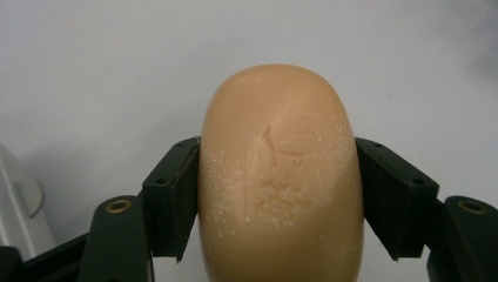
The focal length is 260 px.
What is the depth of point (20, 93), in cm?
19.0
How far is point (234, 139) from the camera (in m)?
0.081
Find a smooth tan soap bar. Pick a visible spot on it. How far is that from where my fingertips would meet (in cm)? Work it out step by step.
Where the fingertips would meet: at (270, 158), depth ≈ 11.4 cm
Smooth tan soap bar: at (281, 200), depth ≈ 7.3 cm
Forward = object depth − fingertip depth = 7.3 − 11.4 = -4.1 cm
Right of the fingertips ≈ 0.0 cm
Down from the fingertips ≈ 0.9 cm
Distance = √(forward² + right² + down²) = √((-4.1)² + 0.0² + 0.9²) = 4.2 cm
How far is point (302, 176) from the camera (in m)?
0.075
